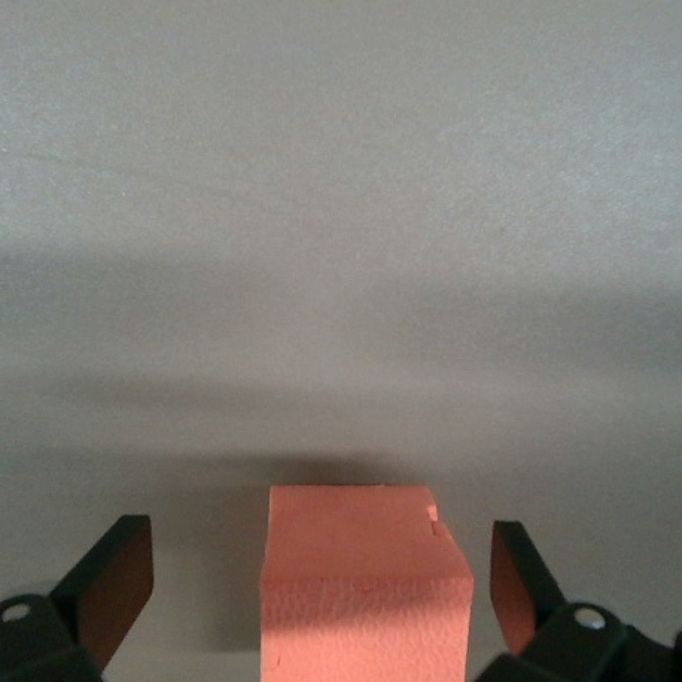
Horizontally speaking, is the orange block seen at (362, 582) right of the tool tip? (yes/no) Yes.
